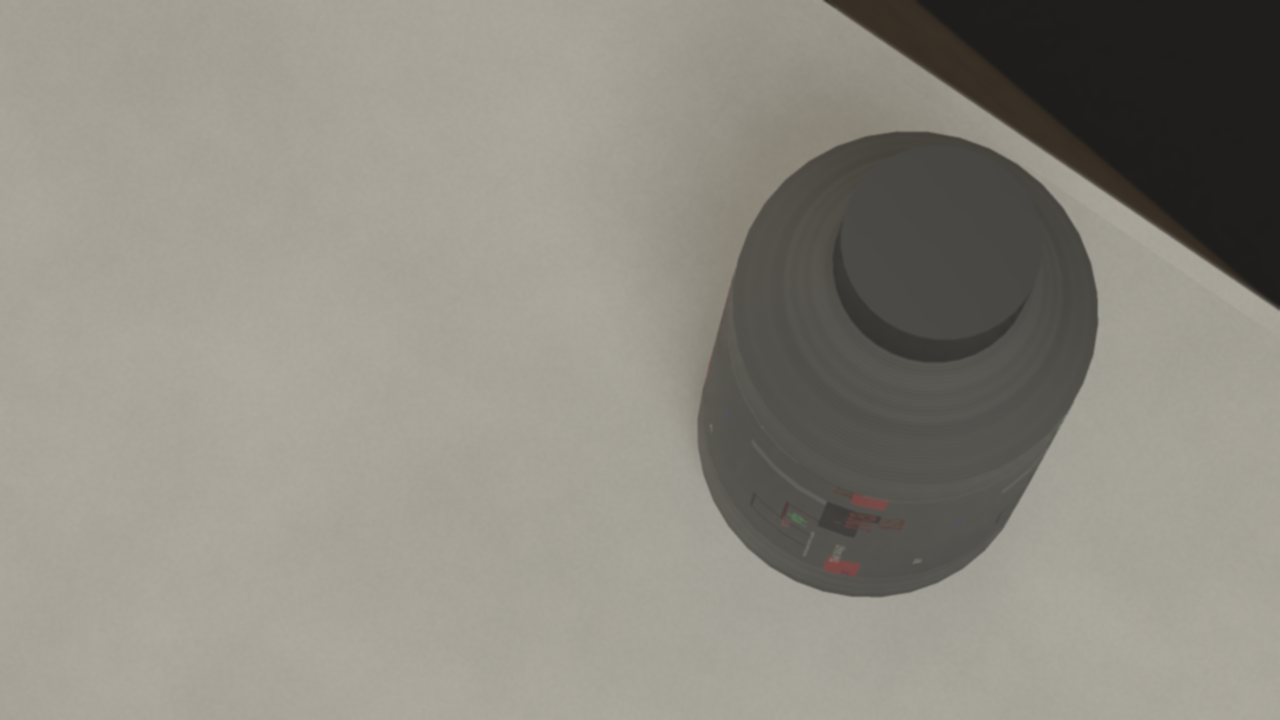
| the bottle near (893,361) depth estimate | 77.3 cm. |
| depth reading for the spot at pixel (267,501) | 86.3 cm. |
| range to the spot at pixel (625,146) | 88.3 cm. |
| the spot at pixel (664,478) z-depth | 86.8 cm. |
